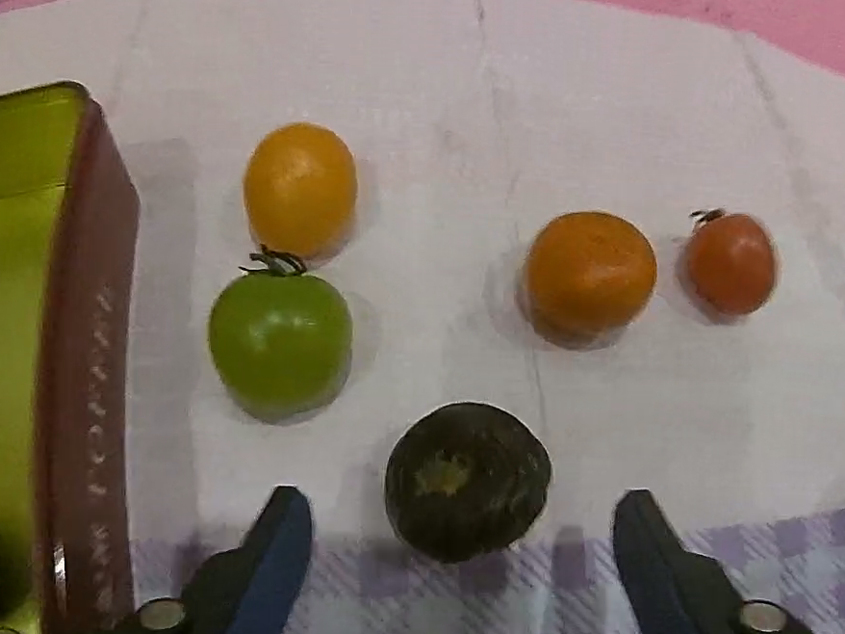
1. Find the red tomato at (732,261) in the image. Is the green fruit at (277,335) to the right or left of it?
Left.
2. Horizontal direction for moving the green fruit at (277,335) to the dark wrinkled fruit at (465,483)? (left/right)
Right.
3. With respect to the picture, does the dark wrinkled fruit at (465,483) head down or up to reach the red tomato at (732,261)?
Up.
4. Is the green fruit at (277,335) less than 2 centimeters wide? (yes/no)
No.
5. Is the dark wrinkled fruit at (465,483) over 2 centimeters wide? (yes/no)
Yes.
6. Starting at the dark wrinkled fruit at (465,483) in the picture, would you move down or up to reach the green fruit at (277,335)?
Up.
